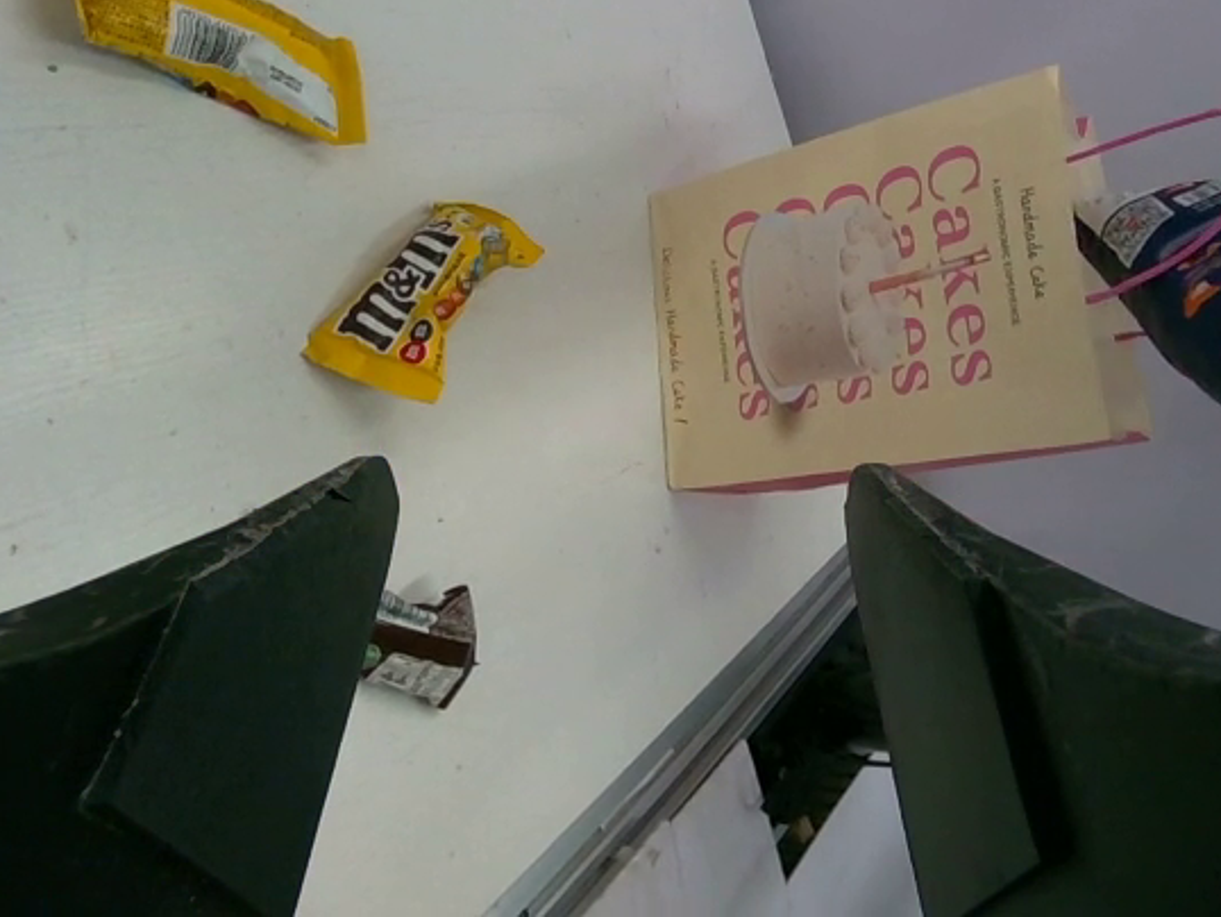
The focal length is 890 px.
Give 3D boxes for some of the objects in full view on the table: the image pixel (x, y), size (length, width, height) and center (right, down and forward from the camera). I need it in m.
- yellow candy packet: [391, 334], [0.114, 0.052, 0.042], [-0.091, -0.079, 0.434] m

